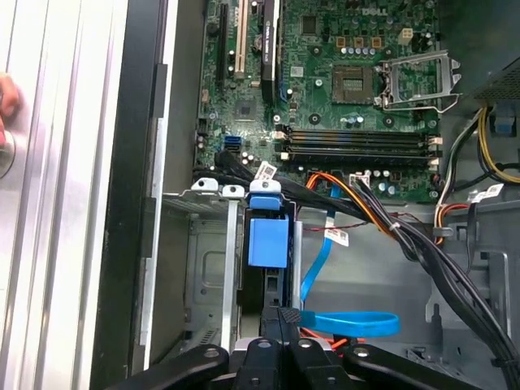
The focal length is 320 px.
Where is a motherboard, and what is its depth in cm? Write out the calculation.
Pixel: (298, 85)
Endpoints: (200, 101), (434, 101)
Span in the image = 434 - 200 = 234 px
Real span ≈ 23.4 cm
Depth = focal length * real span / span in the image = 320 * 23.4 / 234 = 32.0 cm
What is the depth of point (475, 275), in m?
0.31
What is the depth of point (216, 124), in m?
0.33
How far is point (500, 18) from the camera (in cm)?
24.8
